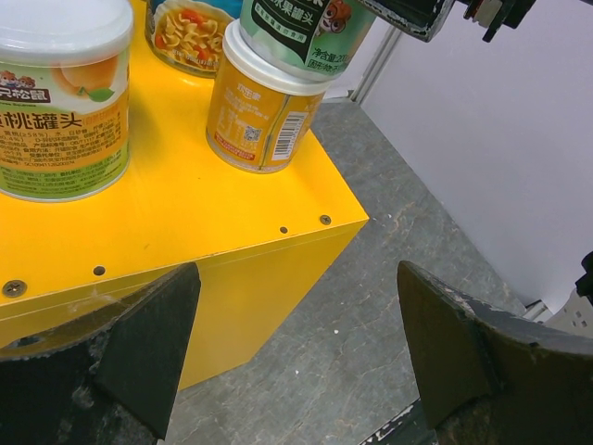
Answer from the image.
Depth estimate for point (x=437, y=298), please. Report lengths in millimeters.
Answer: 102
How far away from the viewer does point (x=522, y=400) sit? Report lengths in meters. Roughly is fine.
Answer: 0.06
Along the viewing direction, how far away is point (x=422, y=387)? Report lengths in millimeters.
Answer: 116
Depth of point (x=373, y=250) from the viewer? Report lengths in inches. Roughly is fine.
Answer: 29
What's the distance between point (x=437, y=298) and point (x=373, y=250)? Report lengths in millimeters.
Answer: 636
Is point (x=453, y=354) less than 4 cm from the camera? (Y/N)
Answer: N.
